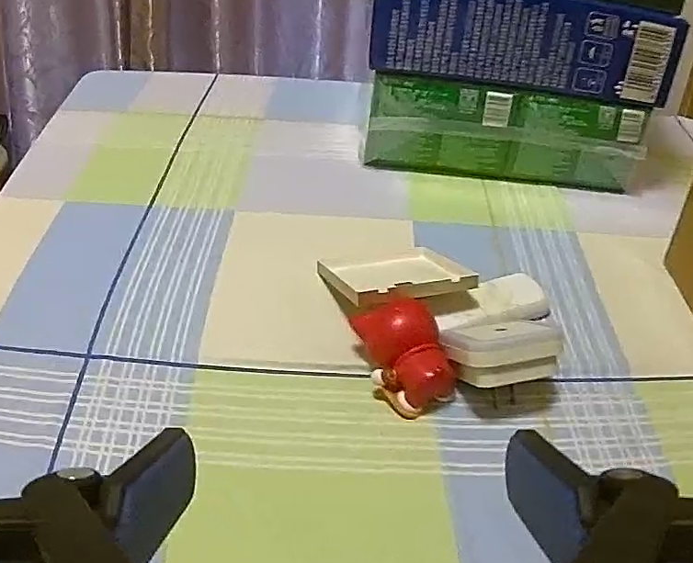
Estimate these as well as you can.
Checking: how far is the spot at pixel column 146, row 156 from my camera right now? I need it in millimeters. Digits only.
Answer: 608
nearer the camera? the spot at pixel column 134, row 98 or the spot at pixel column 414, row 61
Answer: spot at pixel column 414, row 61
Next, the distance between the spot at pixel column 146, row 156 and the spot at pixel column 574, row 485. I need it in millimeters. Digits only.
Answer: 568
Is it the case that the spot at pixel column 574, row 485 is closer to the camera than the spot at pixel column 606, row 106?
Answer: Yes
